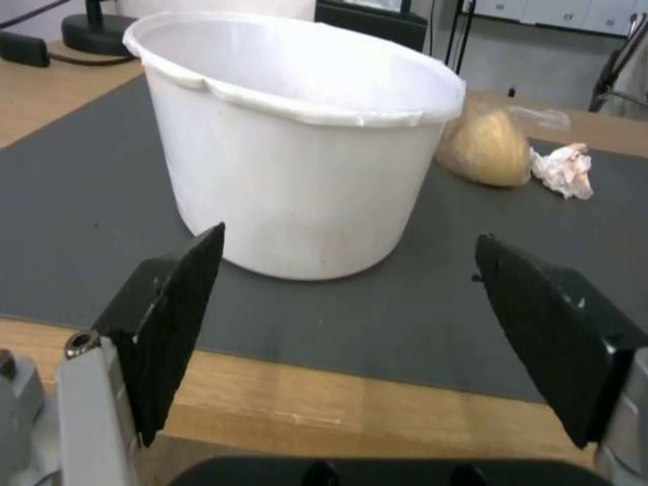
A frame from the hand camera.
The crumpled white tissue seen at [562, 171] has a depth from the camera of thirty-six centimetres.
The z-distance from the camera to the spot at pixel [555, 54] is two hundred eighty-five centimetres.
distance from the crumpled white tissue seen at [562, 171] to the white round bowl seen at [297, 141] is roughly thirty-five centimetres
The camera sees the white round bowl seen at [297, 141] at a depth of fourteen centimetres.
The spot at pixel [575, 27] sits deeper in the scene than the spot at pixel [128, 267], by two hundred forty-eight centimetres.
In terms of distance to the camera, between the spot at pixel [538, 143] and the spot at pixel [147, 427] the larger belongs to the spot at pixel [538, 143].
